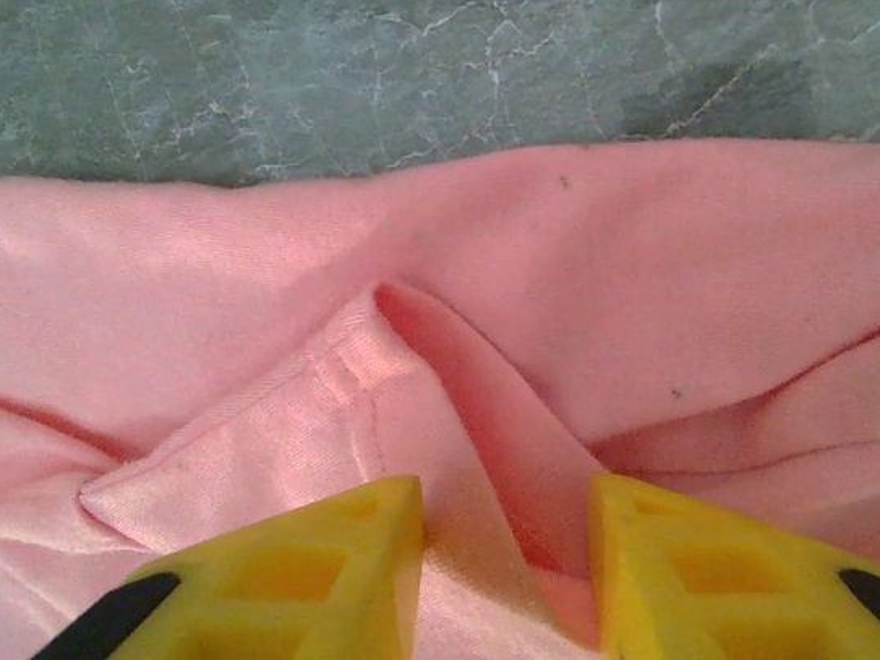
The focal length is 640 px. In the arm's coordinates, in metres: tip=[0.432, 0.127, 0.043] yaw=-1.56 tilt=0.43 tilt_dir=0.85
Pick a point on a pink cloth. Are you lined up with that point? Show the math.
Pink cloth: at (707, 273)
Going straight down, the gripper lands at: (522, 475)
Offset right in the image ≈ 0.026 m
Offset up in the image ≈ 0.033 m
Image right, in the arm's axes = (cos(yaw), sin(yaw)) = (cos(-1.56), sin(-1.56)) = (0.011, -1.000)
Image up, in the arm's axes = (-sin(yaw), cos(yaw)) = (1.000, 0.011)
Move = offset right * image right + offset up * image up = 0.026 * (0.011, -1.000) + 0.033 * (1.000, 0.011) = (0.033, -0.026) m
Target = tip + move = (0.432, 0.127) + (0.033, -0.026) = (0.465, 0.101) m
Length of the move = sqrt(0.033^2 + (-0.026)^2) = 0.042 m
Lined up (within 0.02 m)? 0.042 >= 0.02, so no
